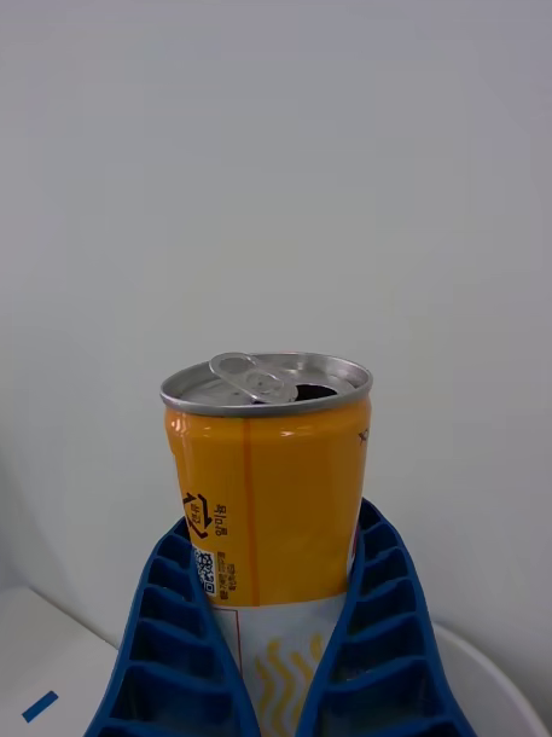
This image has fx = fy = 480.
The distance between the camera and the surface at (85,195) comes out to 38 cm.
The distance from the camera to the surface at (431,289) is 24 cm.
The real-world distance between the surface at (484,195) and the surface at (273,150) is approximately 12 cm.
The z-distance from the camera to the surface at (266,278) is 30 cm.
